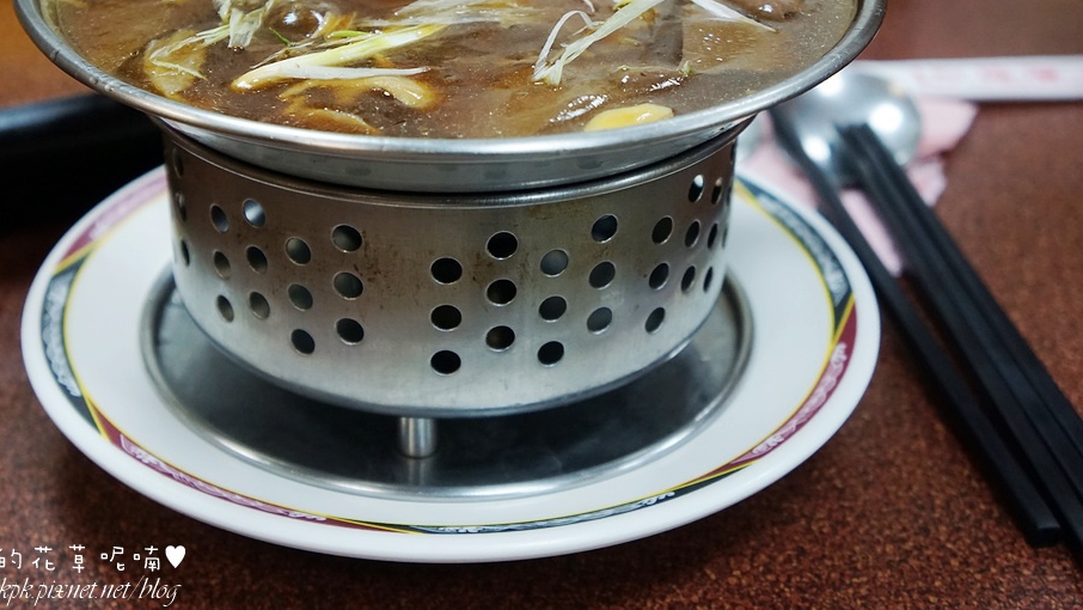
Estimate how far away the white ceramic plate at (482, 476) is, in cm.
53.4
